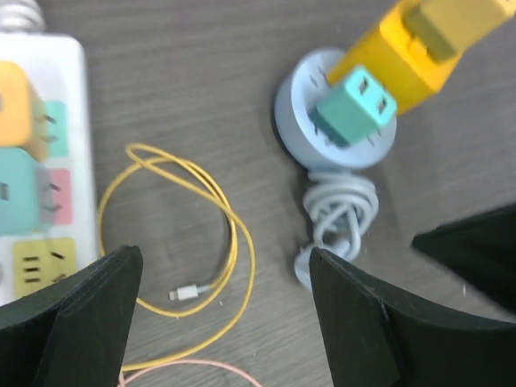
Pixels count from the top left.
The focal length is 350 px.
Measured from the gripper's fingertips, which is closer: the yellow cube at (16, 123) or the teal USB charger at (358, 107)?
The yellow cube.
Quick check: is the plug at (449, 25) within 9.4 centimetres of the fingertips on the gripper, as the crow flies? (yes/no)
No.
